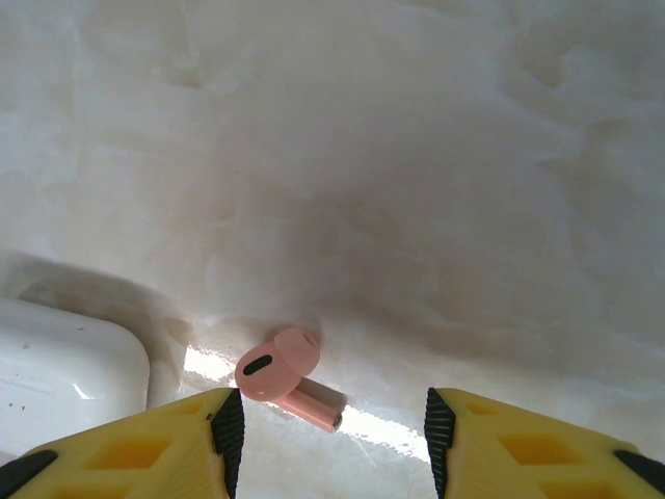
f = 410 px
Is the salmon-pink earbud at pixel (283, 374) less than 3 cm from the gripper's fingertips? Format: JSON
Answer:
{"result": true}
